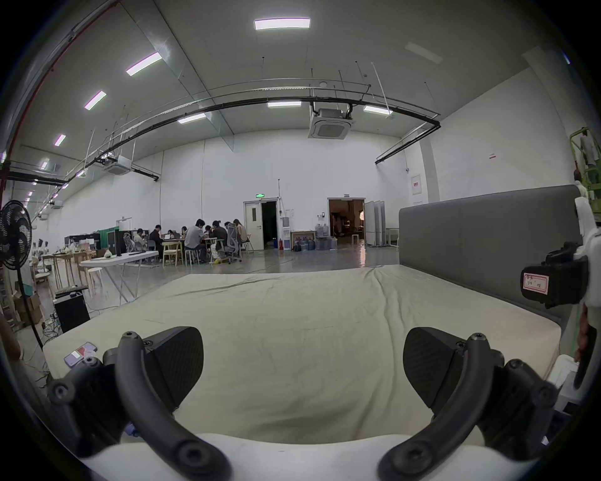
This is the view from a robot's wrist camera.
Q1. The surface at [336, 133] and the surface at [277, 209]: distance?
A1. 12.8 feet

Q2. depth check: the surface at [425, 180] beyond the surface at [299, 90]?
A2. Yes

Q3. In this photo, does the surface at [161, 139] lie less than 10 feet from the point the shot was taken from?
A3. No

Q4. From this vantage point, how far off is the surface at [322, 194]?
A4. 23.6 feet

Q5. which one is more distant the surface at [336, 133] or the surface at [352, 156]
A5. The surface at [352, 156]

